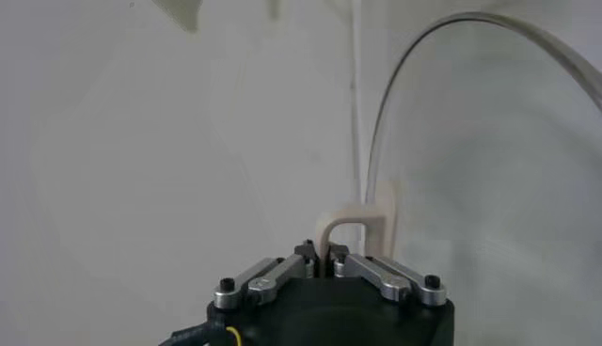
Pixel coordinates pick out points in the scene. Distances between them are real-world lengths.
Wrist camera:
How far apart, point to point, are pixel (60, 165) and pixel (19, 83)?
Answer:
12.4 cm
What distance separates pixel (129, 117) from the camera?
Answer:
46.0 cm
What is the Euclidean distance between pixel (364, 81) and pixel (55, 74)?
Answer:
44.0 cm
